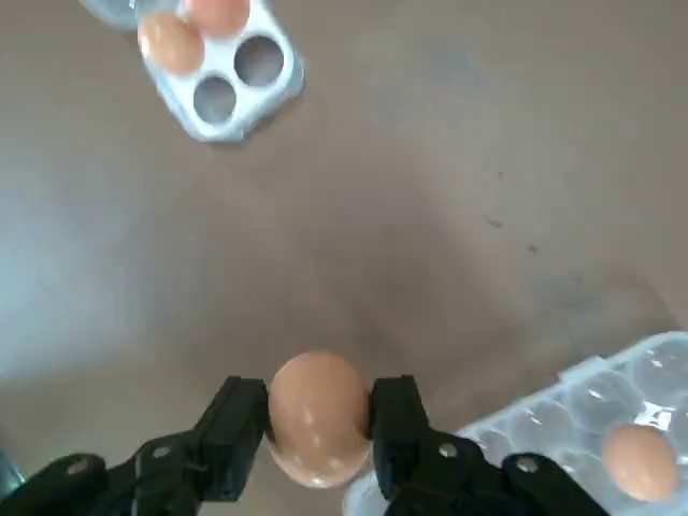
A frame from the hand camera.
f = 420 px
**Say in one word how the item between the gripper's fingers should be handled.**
Gently

**How far does the camera sit from the orange-brown egg near 319,414? A rough figure will do. Use a full sentence.**
The distance between the camera and the orange-brown egg near 319,414 comes out to 13 centimeters.

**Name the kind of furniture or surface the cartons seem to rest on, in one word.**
Tabletop

**The orange-brown egg near 319,414 width? A rough figure will do. Tell me briefly.**
For the orange-brown egg near 319,414, the width is 3 centimeters.

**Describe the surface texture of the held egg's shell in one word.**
Smooth

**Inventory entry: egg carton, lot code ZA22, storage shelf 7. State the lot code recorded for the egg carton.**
The egg carton's lot code is ZA22.

